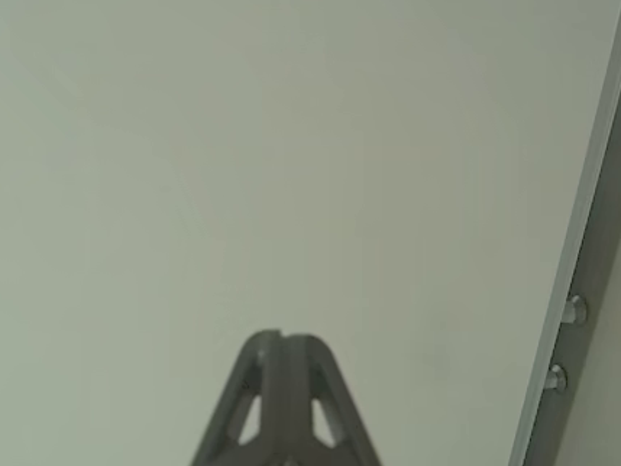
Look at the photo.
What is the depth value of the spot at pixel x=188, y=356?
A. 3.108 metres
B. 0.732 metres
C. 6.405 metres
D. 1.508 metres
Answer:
B. 0.732 metres
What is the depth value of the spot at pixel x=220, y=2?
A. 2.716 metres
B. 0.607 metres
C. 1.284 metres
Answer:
B. 0.607 metres
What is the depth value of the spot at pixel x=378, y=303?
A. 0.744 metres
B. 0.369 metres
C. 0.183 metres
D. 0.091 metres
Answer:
A. 0.744 metres
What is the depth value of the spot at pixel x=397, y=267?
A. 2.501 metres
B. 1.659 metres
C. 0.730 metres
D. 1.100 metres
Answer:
C. 0.730 metres
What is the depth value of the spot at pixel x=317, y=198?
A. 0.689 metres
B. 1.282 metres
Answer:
A. 0.689 metres
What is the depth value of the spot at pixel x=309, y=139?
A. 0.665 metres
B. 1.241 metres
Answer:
A. 0.665 metres
